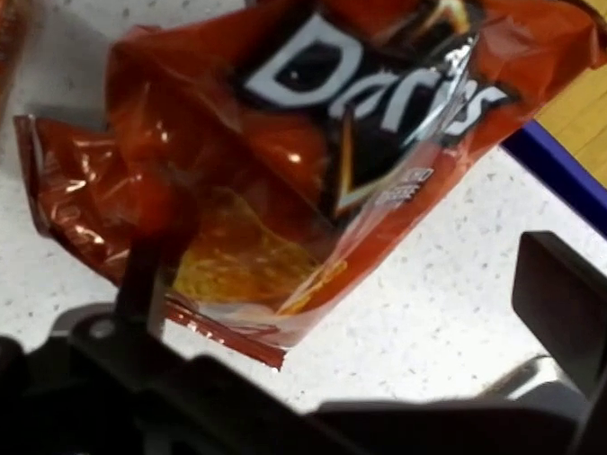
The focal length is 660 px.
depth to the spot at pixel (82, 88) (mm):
183
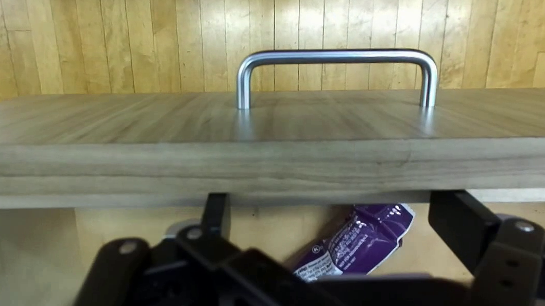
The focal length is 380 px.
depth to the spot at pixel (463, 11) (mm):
902
